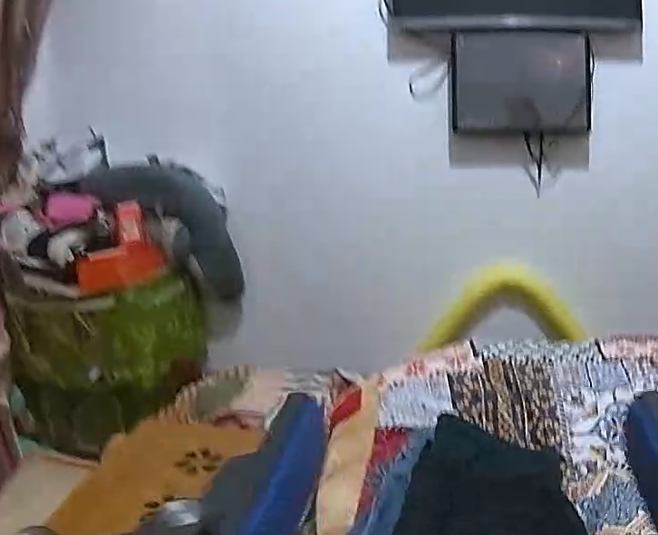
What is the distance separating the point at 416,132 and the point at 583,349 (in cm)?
91.6

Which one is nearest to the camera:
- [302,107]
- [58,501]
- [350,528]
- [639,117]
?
[350,528]

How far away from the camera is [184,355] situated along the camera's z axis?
1731 mm

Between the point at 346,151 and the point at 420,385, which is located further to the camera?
the point at 346,151

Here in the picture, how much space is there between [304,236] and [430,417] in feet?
3.466

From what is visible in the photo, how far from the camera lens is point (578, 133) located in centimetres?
149.2

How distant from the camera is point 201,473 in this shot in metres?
0.820

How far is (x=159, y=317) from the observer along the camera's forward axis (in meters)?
1.589

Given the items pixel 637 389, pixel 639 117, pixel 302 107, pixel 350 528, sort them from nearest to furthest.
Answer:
pixel 350 528, pixel 637 389, pixel 639 117, pixel 302 107

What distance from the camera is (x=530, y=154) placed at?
1546 millimetres

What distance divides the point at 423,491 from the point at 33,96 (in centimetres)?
198.7

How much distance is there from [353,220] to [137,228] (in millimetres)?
666

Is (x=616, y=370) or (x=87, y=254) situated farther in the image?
(x=87, y=254)

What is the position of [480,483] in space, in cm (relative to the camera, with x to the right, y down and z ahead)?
(17.8, 27.1, 63.8)

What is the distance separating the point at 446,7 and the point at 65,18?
1480mm

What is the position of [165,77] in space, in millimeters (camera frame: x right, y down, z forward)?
(-595, -638, 1803)

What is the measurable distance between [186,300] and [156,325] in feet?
0.648

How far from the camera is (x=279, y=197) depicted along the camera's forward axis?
5.853ft

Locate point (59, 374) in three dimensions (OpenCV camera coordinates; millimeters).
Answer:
(-867, 322, 1587)

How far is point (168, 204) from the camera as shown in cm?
164.2

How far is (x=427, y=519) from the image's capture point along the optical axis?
1.935 feet

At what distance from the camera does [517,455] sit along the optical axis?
67.8 centimetres

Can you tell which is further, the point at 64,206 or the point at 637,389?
the point at 64,206
